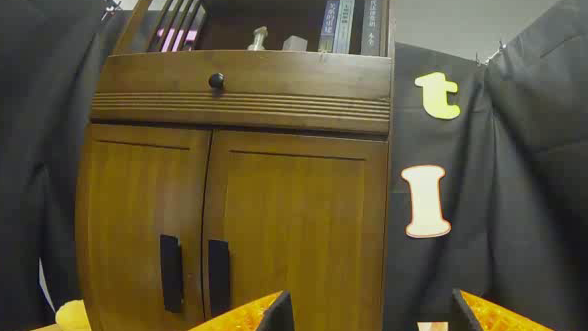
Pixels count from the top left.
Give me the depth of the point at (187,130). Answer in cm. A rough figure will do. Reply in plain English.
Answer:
About 50 cm.
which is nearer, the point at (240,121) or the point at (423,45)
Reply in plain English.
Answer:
Looks like the point at (240,121).
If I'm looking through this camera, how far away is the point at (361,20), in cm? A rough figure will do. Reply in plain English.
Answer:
Maybe 67 cm.
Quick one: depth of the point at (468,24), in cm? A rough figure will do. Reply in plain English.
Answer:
The depth is 130 cm.
